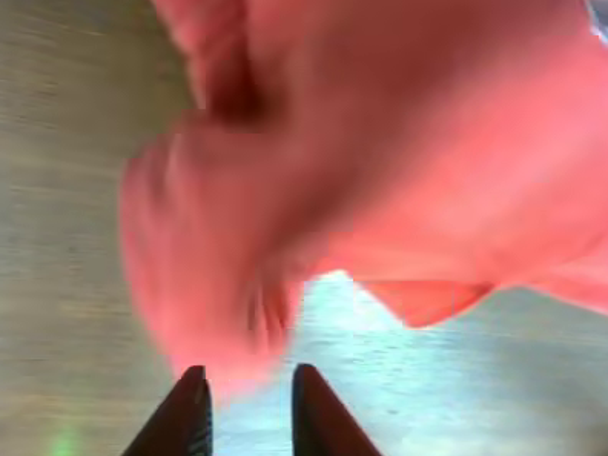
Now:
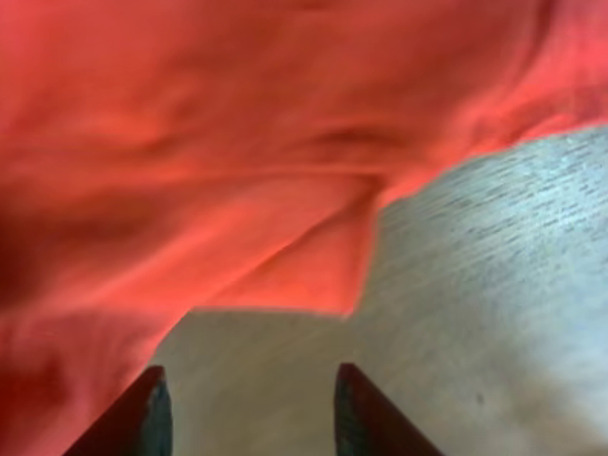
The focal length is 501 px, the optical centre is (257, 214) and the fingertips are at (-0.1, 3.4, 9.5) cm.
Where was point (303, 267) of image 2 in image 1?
[423, 294]
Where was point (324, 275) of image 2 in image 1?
[427, 305]
